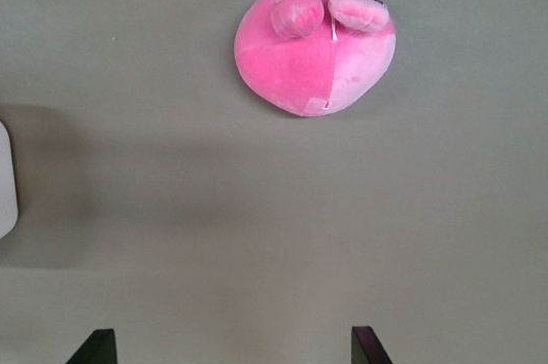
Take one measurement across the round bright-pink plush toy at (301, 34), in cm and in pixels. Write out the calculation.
Actual span ~ 16.2 cm
Opposite edges: (257, 0), (370, 86)
Span in pixels = sqrt((370 - 257)**2 + (86 - 0)**2) = 142 px
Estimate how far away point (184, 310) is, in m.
0.65
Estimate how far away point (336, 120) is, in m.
0.57
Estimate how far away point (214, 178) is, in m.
0.59
